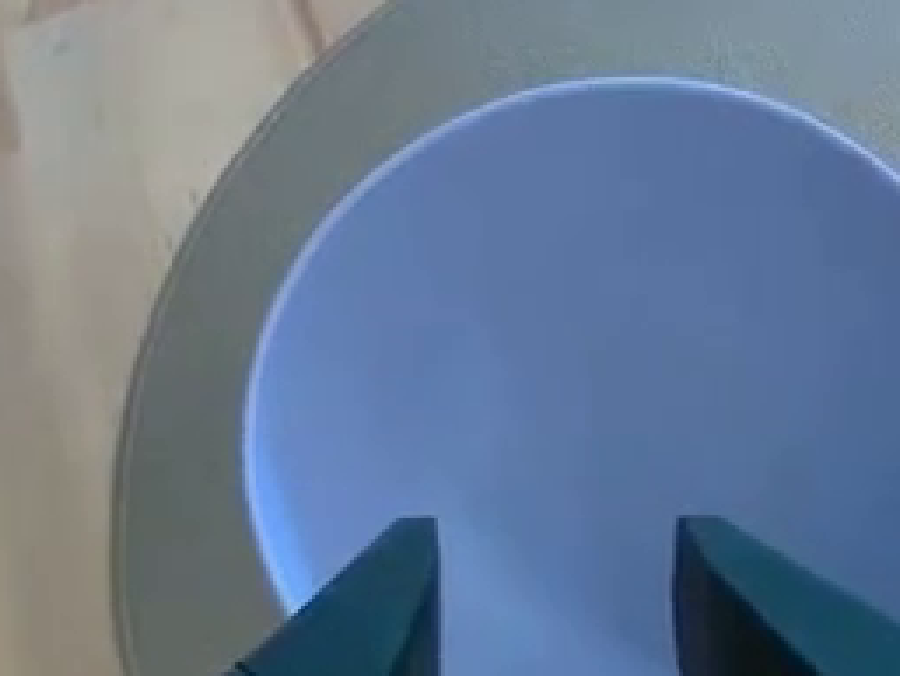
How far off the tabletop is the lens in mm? around 286 mm
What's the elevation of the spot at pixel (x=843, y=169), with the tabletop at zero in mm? around 72 mm
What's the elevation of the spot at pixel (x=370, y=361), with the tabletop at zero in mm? around 53 mm
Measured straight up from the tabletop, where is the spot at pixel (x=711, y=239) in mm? around 46 mm
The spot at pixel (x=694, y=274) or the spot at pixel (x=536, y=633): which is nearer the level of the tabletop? the spot at pixel (x=536, y=633)
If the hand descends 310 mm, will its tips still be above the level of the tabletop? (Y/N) N
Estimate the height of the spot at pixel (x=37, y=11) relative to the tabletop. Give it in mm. around 0 mm
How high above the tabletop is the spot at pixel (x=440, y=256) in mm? around 56 mm
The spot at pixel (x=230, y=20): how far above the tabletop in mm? around 0 mm
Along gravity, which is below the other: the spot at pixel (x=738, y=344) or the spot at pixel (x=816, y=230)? the spot at pixel (x=738, y=344)
